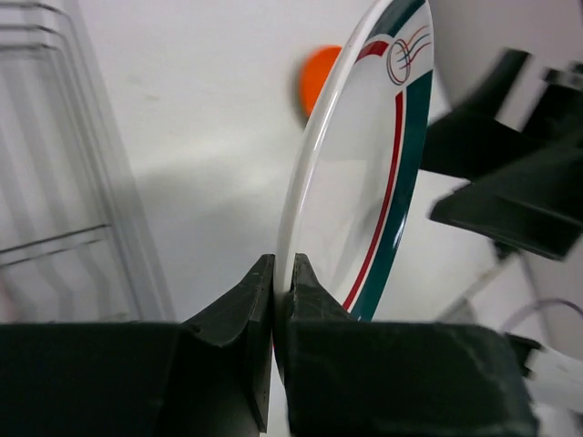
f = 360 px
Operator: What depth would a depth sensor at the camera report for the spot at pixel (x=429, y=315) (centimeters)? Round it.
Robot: Roughly 60 centimetres
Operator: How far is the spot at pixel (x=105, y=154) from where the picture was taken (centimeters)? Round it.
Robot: Roughly 39 centimetres
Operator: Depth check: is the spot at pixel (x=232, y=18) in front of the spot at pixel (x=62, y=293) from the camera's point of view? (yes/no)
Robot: No
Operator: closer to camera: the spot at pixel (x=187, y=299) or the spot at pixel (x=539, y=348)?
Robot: The spot at pixel (x=187, y=299)
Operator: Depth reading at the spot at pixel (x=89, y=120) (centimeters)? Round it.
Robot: Roughly 39 centimetres
